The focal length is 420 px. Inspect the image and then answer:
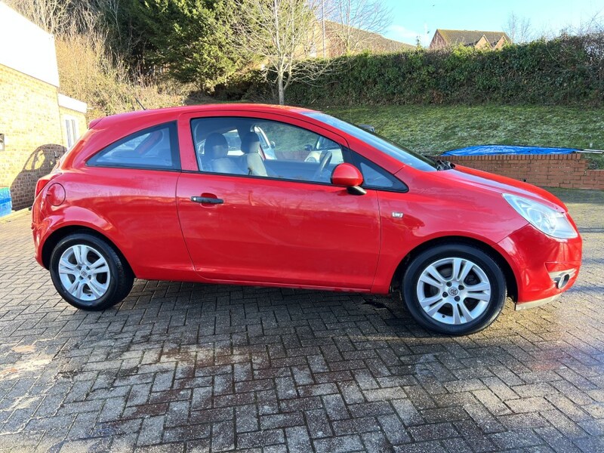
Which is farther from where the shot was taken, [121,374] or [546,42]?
[546,42]

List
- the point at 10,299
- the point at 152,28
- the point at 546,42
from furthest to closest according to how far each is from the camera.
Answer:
the point at 152,28
the point at 546,42
the point at 10,299

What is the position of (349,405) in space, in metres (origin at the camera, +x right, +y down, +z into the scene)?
(0.29, 1.07, 2.51)

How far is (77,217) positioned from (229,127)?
1566mm

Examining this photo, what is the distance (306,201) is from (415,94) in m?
17.6

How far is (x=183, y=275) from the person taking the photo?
368cm

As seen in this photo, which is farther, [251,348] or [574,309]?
[574,309]

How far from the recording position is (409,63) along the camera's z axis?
1892cm

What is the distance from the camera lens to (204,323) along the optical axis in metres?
3.66

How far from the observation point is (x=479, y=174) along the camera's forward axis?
374cm

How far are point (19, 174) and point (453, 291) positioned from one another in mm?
11415

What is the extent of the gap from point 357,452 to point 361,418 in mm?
266

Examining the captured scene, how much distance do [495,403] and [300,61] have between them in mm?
20654

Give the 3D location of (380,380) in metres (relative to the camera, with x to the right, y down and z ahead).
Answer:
(0.51, 1.01, 2.75)

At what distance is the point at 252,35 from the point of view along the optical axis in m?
20.0

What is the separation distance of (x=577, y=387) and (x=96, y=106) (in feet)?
68.3

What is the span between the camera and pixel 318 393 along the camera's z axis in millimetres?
2635

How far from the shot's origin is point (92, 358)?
10.3 ft

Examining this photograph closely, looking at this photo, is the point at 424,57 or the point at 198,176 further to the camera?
the point at 424,57

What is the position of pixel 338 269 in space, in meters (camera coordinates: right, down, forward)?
(0.29, 0.35, 3.36)

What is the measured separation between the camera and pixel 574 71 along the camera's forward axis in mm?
15242

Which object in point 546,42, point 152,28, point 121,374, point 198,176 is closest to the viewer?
point 121,374

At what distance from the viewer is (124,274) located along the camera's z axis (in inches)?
150
